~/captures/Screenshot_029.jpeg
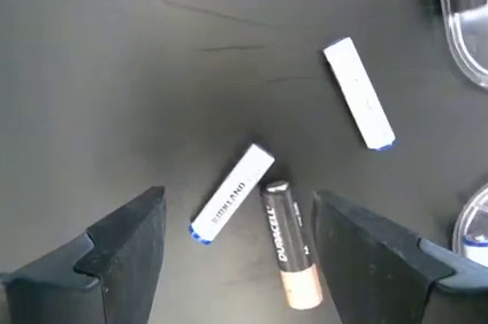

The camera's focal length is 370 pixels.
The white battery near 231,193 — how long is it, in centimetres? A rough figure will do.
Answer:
Around 5 centimetres
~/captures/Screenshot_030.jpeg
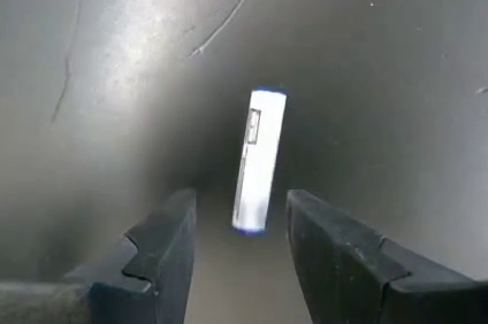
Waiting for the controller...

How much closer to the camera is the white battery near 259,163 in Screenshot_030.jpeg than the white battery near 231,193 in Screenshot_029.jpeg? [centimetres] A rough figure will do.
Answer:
2 centimetres
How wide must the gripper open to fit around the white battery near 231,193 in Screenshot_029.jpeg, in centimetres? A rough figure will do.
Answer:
Around 1 centimetre
